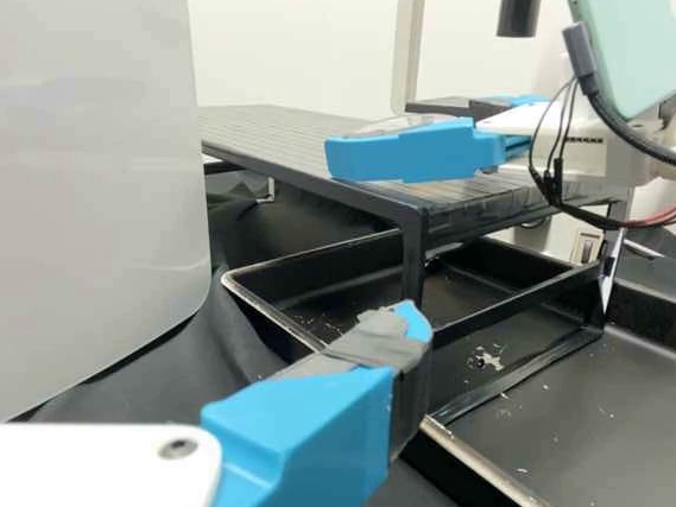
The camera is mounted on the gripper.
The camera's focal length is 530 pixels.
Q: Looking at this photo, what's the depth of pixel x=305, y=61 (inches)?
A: 43.2
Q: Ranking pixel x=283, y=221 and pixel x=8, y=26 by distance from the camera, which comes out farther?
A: pixel x=283, y=221
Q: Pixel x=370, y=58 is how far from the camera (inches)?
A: 41.8
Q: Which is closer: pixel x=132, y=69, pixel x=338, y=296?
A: pixel x=132, y=69
